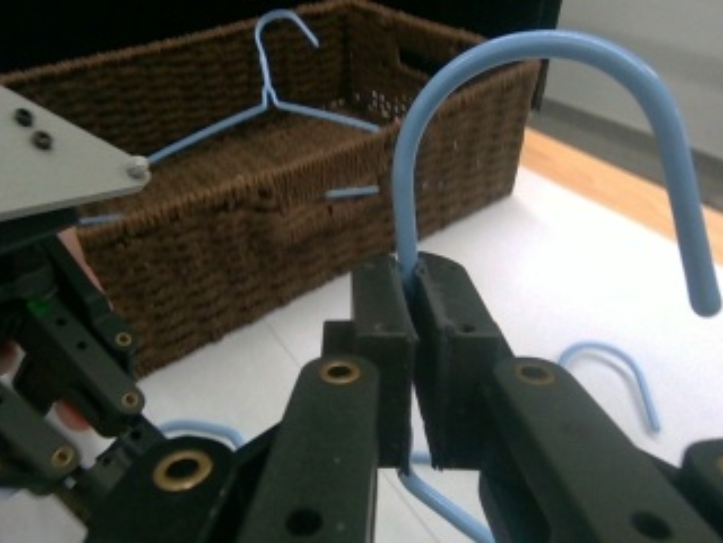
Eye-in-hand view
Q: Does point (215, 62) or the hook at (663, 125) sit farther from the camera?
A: It's point (215, 62).
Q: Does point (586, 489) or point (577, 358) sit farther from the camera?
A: It's point (577, 358).
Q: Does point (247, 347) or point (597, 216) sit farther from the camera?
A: It's point (597, 216).
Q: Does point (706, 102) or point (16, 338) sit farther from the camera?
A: It's point (706, 102).
